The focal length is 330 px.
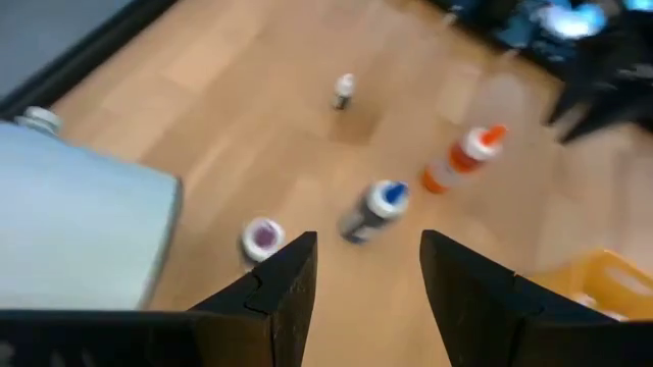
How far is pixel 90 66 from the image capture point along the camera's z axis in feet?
1.118

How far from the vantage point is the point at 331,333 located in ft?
0.989

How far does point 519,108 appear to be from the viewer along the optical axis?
1.567 feet

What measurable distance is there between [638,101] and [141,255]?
1.310 feet

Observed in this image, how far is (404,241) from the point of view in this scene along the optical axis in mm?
357

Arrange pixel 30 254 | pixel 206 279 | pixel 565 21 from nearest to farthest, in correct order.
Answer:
pixel 30 254 → pixel 206 279 → pixel 565 21

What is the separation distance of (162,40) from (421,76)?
33.2cm

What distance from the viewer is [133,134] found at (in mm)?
328

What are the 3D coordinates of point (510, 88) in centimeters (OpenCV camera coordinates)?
(27.1, -14.8, 49.1)

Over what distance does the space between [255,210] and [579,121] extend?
0.323 meters

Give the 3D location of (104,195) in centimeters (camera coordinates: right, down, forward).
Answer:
(-12.3, 0.5, 18.0)

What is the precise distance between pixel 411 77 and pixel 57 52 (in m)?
0.408

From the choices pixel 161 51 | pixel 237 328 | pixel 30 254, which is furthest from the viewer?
pixel 161 51

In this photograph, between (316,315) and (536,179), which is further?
(536,179)

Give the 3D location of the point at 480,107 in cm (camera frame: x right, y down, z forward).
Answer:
(21.1, -11.1, 46.0)

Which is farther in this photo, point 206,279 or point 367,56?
point 367,56

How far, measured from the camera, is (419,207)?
1.236 ft

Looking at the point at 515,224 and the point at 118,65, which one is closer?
the point at 118,65

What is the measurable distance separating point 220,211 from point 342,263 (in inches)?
5.11

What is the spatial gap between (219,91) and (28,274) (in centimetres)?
26.4

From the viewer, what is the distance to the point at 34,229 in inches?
6.24

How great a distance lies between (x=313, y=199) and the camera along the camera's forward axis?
35.0cm

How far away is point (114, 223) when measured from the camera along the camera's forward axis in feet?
0.587
